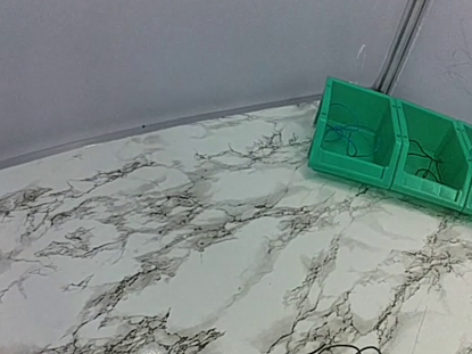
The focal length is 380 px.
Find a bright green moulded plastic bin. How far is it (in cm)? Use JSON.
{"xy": [357, 138], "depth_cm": 64.2}
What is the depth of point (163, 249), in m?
0.405
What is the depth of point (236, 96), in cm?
63.7
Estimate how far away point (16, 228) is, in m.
0.372
